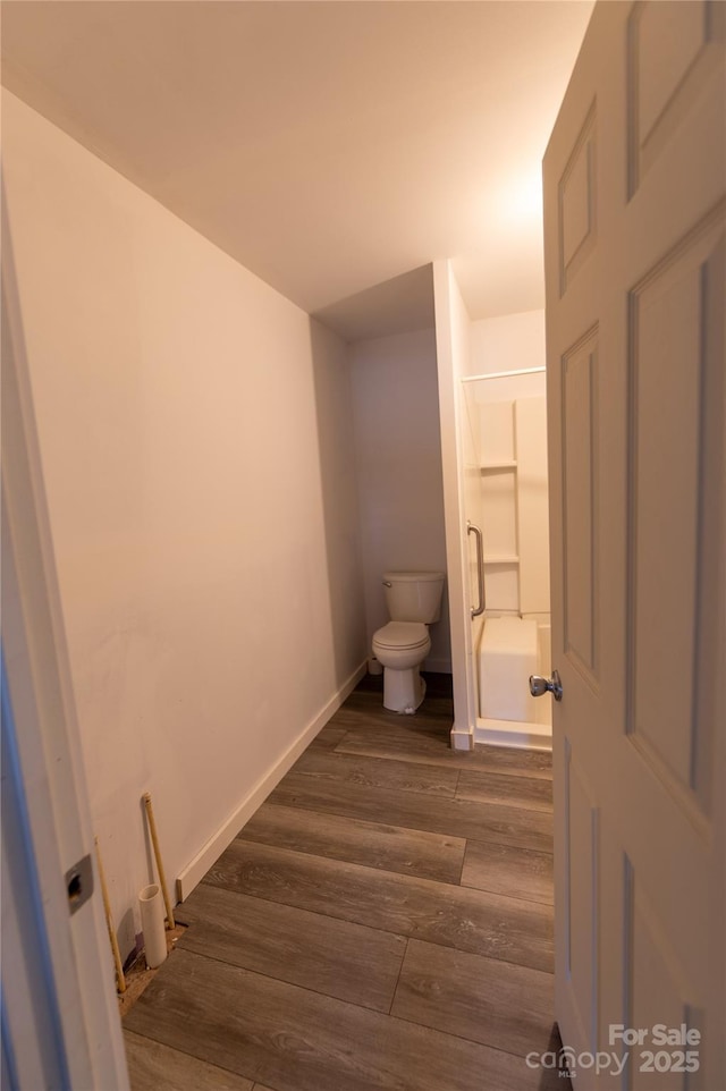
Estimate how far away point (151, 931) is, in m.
1.40
